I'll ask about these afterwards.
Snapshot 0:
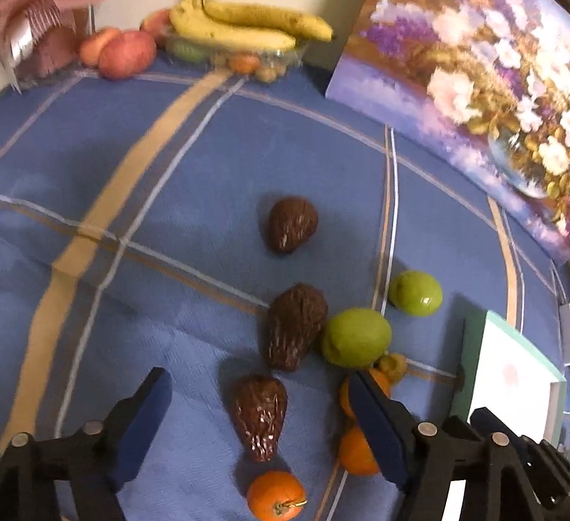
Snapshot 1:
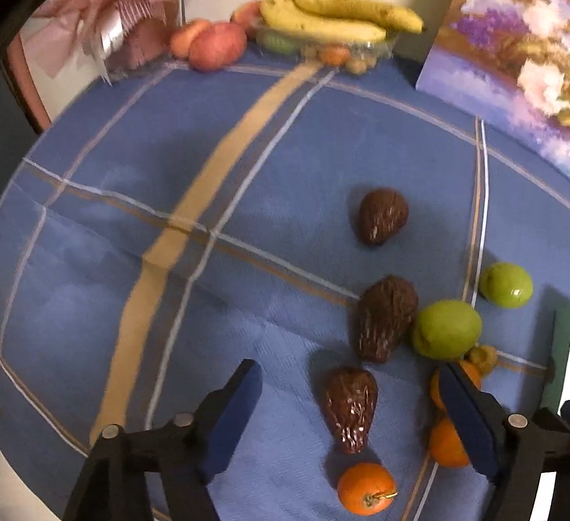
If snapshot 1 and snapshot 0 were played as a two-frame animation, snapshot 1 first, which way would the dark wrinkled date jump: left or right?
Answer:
Left.
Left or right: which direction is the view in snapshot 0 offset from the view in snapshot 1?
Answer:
Right.
